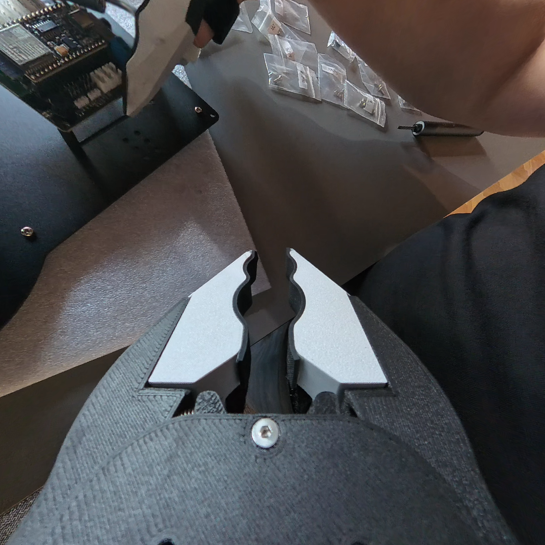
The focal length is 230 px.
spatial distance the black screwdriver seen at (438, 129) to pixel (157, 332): 16in
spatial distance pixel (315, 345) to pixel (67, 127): 7in
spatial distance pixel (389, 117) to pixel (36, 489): 18in
